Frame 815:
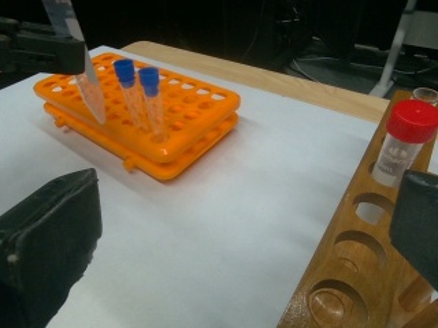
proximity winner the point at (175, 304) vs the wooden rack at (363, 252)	wooden rack at (363, 252)
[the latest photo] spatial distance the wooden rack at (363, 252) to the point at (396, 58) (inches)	63.8
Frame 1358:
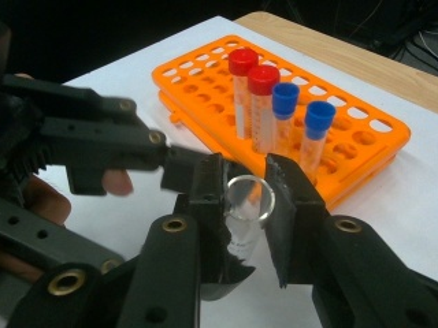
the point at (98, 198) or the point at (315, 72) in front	point at (98, 198)
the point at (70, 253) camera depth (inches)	3.3
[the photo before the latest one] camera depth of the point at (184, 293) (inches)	8.4
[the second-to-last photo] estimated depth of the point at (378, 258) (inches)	5.5
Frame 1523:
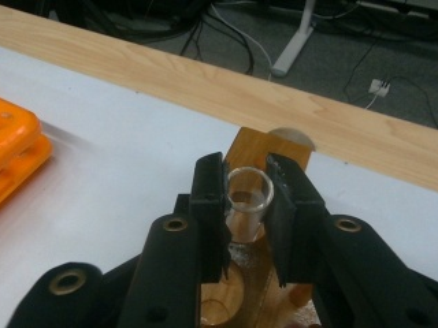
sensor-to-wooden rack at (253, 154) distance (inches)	5.3
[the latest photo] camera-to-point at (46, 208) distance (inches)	8.3
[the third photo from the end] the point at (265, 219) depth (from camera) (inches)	10.2
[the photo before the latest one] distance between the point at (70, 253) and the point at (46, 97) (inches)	3.1
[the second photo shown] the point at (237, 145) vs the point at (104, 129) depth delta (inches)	4.7
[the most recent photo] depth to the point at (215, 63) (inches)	54.8
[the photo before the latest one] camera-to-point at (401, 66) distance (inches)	16.1
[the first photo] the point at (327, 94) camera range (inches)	17.4
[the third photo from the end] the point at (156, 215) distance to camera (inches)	10.5
